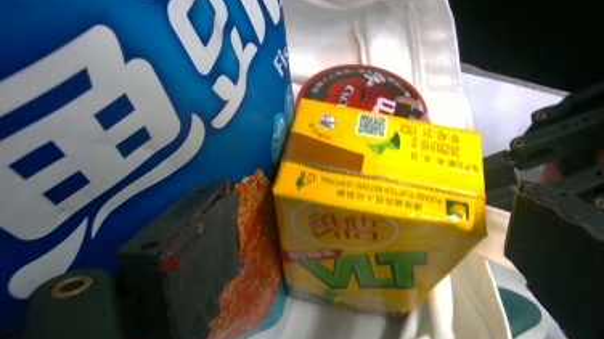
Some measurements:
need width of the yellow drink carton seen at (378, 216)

63mm

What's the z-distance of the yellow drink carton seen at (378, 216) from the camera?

103mm

